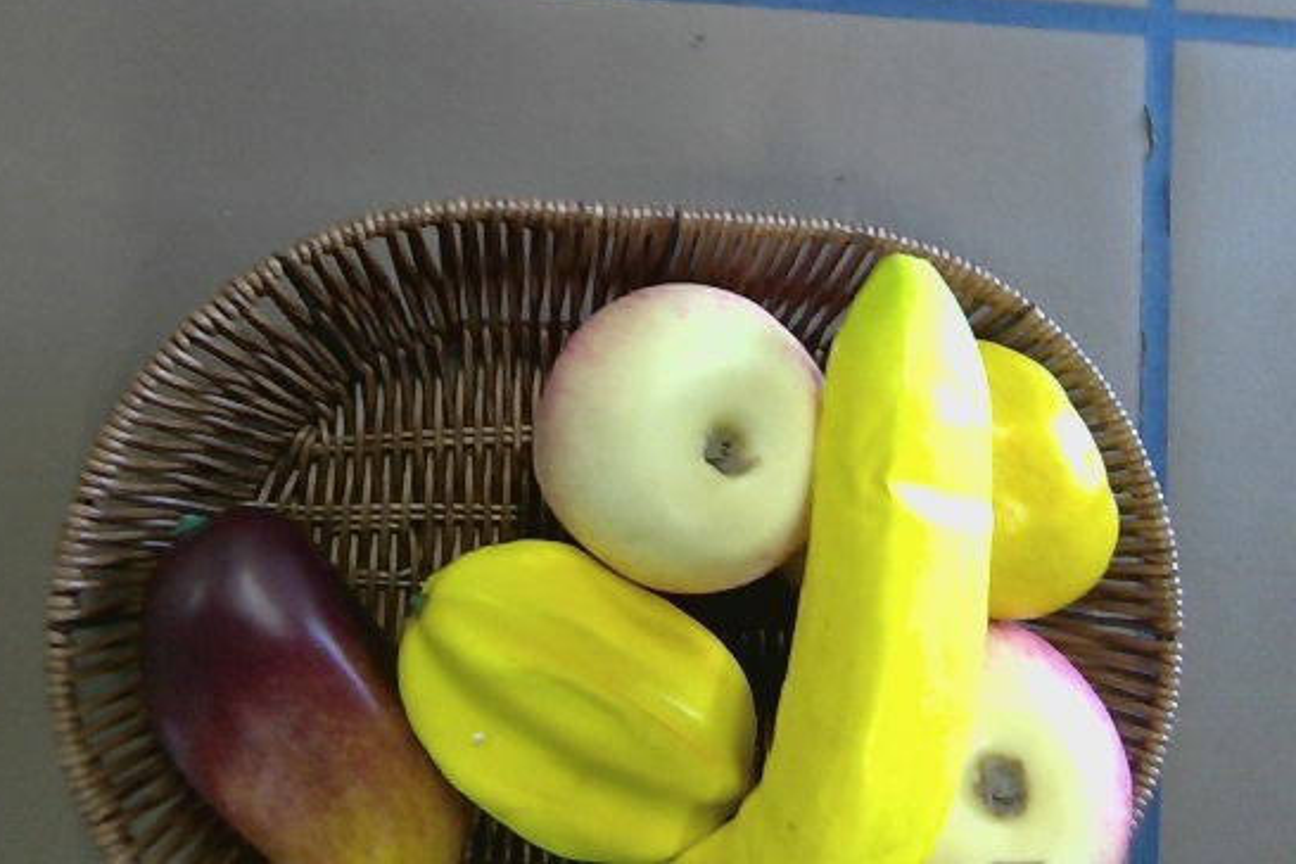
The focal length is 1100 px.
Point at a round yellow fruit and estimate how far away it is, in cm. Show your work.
Position in the image: (1055, 506)
Opposite edges: (1047, 371), (1055, 608)
Size in the image = sqrt((1055 - 1047)^2 + (608 - 371)^2) = 237 px
True size ≈ 6.2 cm
Distance from the camera = focal length * true size / size in the image = 1100 * 6.2 / 237 = 28.8 cm
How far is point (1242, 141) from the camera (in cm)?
37.3
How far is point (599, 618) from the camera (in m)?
0.28
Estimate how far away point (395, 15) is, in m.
0.35
